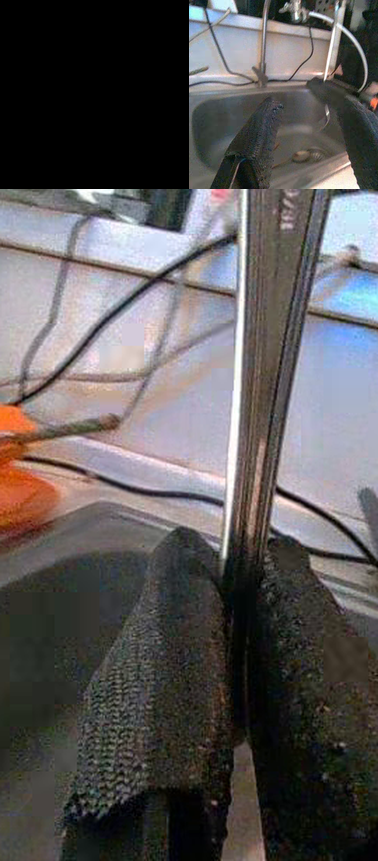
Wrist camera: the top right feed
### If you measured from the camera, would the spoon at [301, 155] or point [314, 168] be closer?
point [314, 168]

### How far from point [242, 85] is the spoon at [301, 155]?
12.7 in

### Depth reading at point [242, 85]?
22.9 in

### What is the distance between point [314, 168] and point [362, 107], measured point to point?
7.4 in

